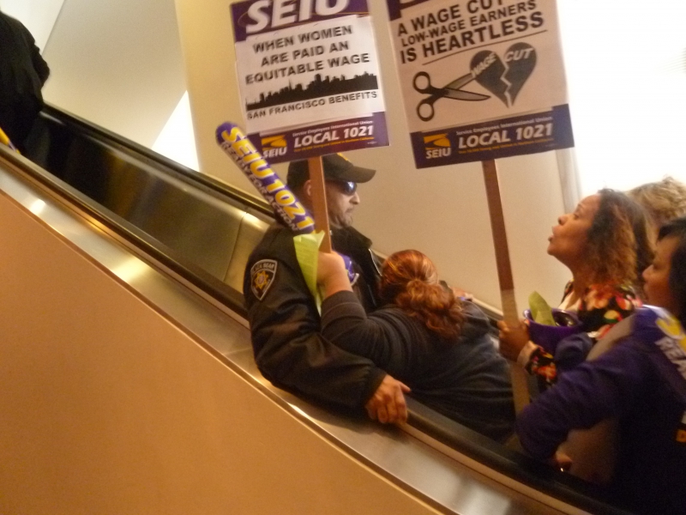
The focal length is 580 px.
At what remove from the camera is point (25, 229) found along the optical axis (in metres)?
1.88

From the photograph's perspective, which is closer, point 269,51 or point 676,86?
point 269,51

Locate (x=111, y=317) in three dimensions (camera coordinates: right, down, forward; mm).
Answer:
(-653, 168, 1627)

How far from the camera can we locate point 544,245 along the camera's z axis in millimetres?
2738

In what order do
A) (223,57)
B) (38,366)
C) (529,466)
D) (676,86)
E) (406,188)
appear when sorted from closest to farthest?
(529,466) → (38,366) → (676,86) → (406,188) → (223,57)

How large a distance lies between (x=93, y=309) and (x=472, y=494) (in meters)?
1.16

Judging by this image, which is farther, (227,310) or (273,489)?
(227,310)

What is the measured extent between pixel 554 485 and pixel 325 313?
1.82 ft

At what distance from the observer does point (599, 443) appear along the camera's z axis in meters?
1.14

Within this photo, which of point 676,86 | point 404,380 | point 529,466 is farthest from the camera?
point 676,86

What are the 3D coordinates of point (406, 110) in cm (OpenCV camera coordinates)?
(14, -33, 130)

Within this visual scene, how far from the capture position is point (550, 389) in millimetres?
1071

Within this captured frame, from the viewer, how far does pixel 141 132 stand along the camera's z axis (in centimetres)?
519

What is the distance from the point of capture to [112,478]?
1.63 m

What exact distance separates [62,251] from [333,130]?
1.00 meters

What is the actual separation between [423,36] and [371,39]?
0.11 metres

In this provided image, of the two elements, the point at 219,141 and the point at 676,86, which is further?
the point at 676,86

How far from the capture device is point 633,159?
96.0 inches

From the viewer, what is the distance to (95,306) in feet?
5.47

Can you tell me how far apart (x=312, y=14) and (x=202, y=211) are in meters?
1.80

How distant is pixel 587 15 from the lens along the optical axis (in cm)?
247

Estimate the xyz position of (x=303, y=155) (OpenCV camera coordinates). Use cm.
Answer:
(-9, -23, 131)

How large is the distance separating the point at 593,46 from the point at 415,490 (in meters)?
2.14
